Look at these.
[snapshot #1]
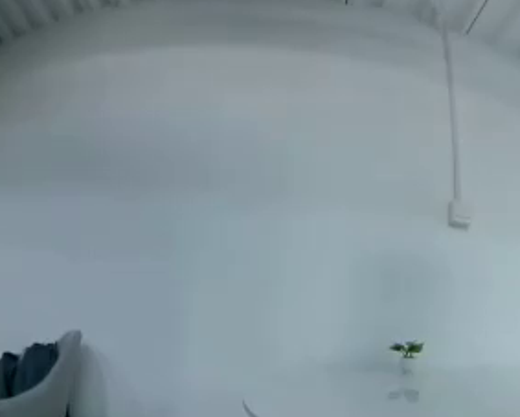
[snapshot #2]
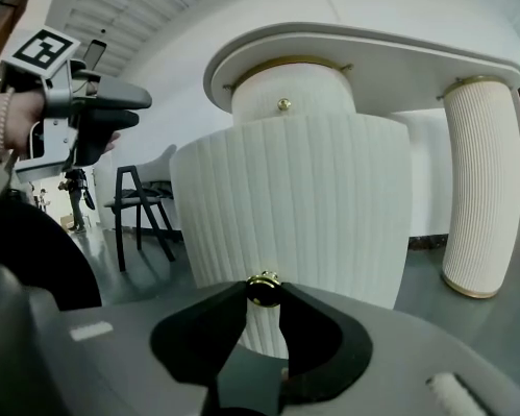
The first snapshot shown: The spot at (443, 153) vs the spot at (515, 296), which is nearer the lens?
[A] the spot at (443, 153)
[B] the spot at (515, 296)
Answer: [B] the spot at (515, 296)
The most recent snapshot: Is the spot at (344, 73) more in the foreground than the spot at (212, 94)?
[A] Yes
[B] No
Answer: [A] Yes
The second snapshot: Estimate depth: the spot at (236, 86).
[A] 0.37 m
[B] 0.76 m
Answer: [A] 0.37 m
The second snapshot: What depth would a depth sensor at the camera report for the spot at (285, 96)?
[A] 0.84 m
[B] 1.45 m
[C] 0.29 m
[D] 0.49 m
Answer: [C] 0.29 m
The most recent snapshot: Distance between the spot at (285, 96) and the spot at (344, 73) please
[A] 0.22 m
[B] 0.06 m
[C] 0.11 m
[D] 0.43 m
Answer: [A] 0.22 m
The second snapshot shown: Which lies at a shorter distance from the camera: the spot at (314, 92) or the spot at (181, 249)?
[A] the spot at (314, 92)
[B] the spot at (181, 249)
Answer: [A] the spot at (314, 92)
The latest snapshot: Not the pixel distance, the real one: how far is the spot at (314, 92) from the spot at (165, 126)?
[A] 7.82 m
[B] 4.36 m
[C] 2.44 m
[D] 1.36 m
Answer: [D] 1.36 m
